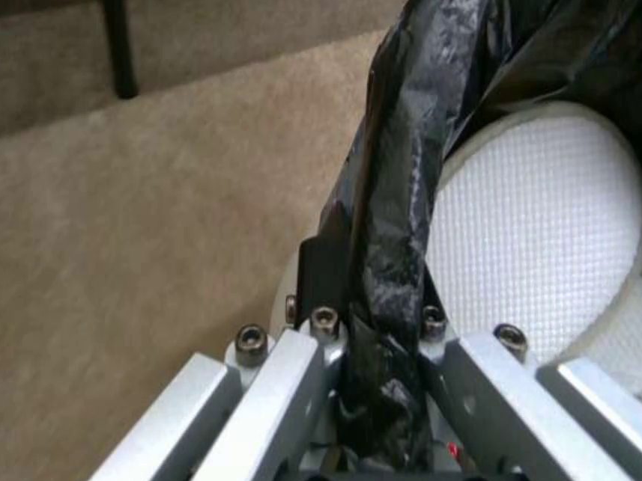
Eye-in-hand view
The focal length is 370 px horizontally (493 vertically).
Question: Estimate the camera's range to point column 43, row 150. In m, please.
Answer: Roughly 0.411 m

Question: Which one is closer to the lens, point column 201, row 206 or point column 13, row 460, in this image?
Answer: Point column 13, row 460

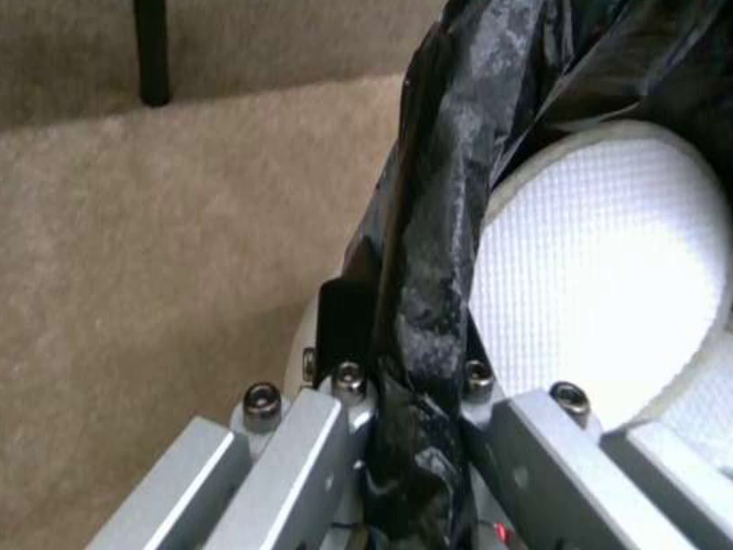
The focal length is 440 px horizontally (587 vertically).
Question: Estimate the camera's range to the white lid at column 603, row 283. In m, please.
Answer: Roughly 0.197 m

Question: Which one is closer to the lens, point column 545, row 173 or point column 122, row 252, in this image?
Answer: Point column 545, row 173

